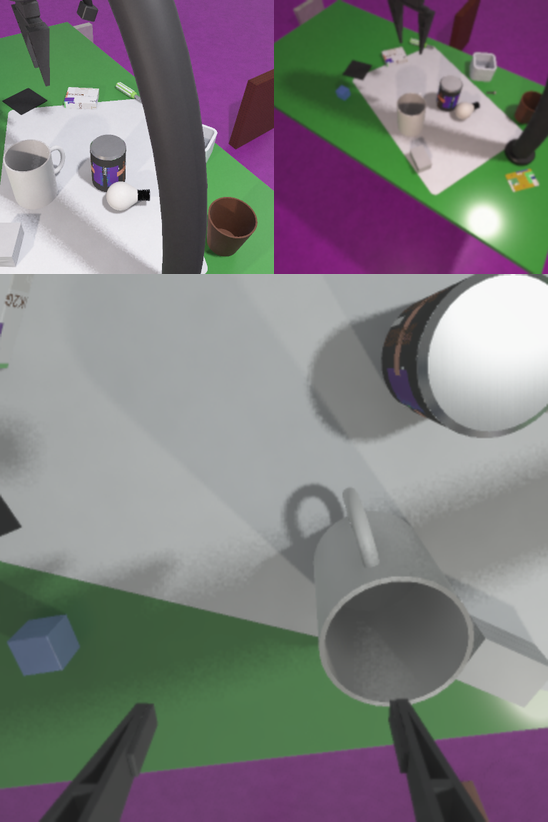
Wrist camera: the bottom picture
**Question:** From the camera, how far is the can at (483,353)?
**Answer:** 20 centimeters

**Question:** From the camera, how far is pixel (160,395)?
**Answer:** 33 centimeters

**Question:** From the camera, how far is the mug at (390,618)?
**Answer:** 36 centimeters

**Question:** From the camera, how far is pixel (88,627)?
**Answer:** 40 centimeters

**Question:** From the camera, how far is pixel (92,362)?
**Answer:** 32 centimeters

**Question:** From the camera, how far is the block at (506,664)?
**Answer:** 35 centimeters

